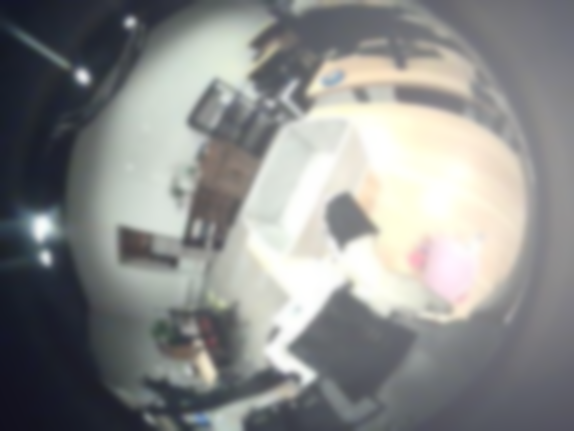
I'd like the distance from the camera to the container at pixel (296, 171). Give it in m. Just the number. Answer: 0.48
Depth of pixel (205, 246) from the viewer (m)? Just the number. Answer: 2.47
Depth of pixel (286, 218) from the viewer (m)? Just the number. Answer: 0.50
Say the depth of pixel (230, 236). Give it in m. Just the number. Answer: 2.50
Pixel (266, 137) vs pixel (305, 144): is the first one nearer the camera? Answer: No
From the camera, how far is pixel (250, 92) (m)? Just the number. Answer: 2.04
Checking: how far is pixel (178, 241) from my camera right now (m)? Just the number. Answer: 2.16
